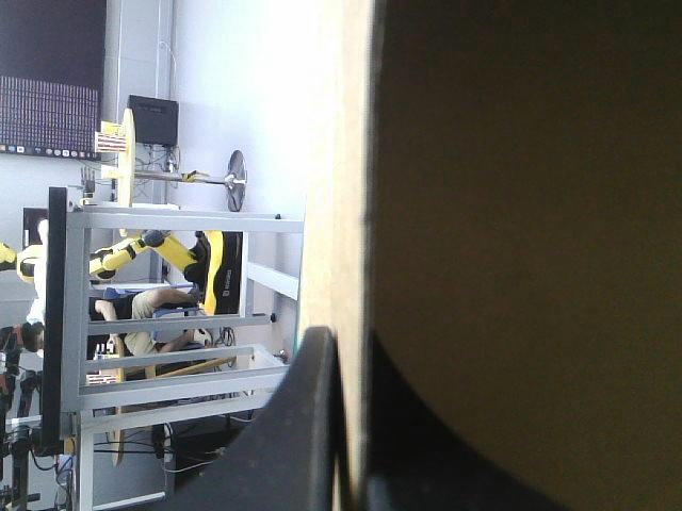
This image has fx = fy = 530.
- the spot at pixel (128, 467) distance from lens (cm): 275.4
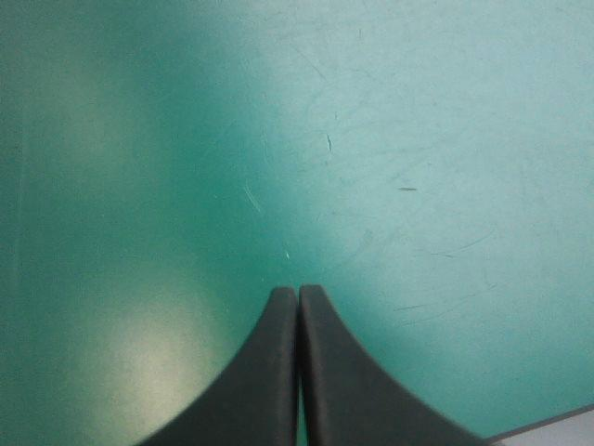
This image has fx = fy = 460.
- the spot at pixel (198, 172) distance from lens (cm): 27.3
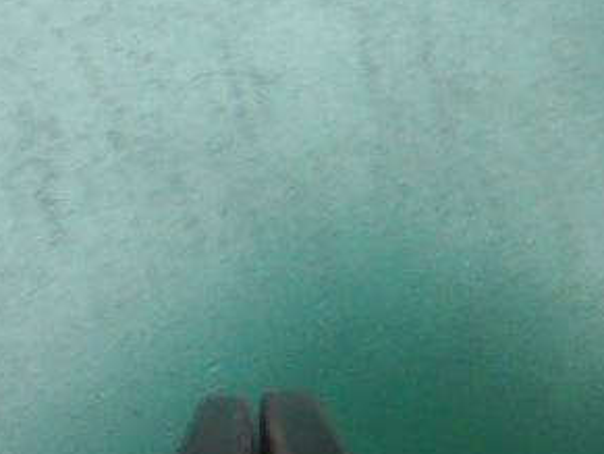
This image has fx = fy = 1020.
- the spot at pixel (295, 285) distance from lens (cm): 29.5
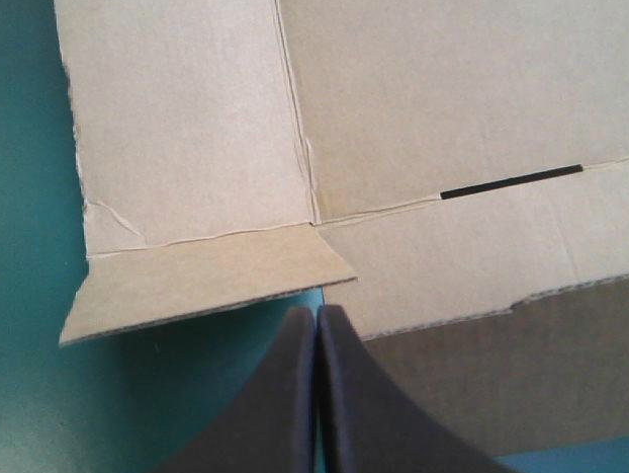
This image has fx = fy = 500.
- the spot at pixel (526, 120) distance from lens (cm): 26.4
